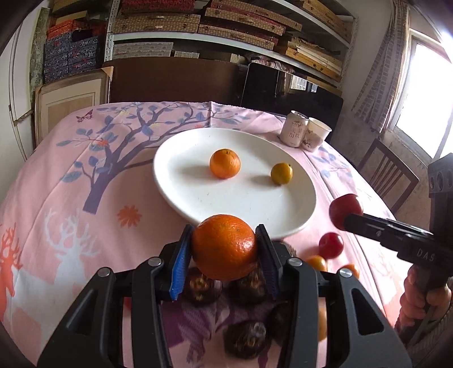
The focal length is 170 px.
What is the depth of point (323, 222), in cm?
25.6
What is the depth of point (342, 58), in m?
0.995
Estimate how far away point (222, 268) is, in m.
0.093
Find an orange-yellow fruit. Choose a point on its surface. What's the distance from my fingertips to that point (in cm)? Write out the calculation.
Where the fingertips would meet: pixel (223, 231), depth ≈ 13.1 cm
Orange-yellow fruit: pixel (224, 244), depth ≈ 9.5 cm
Ahead = object depth - fingertip depth = 9.5 - 13.1 = -3.6 cm
Right of the fingertips ≈ 0.0 cm
Down from the fingertips ≈ -0.2 cm
Distance = sqrt(ahead^2 + right^2 + down^2) = sqrt((-3.6)^2 + 0.0^2 + (-0.2)^2) = 3.6 cm
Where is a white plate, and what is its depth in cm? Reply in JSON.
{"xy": [249, 196], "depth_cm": 25.8}
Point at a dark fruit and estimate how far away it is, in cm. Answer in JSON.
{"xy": [249, 334], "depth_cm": 10.7}
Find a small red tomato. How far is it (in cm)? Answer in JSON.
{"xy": [331, 242], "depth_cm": 19.0}
